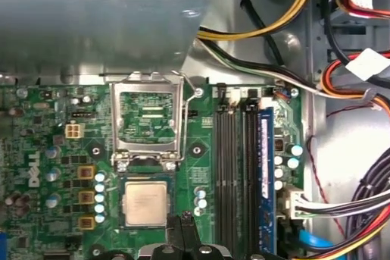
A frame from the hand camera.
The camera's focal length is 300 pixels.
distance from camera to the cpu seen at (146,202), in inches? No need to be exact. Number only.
9

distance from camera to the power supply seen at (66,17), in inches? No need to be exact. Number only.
4

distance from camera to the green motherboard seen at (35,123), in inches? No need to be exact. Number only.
9

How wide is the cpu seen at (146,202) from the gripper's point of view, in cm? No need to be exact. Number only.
3

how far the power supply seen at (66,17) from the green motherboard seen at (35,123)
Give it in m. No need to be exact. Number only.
0.14

